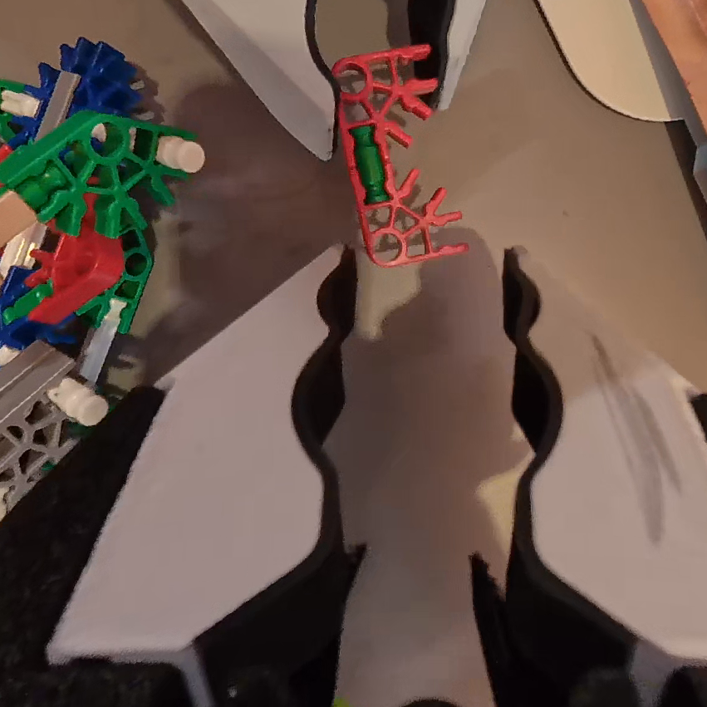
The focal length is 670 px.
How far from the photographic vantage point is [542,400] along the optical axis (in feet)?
0.33

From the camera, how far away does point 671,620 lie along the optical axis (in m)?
0.06

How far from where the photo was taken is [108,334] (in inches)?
7.31

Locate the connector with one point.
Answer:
(387, 226)

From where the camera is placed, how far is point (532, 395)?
0.341 ft

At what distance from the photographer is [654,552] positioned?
2.73 inches

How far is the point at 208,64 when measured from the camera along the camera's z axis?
0.19 m

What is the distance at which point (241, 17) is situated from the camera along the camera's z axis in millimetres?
122
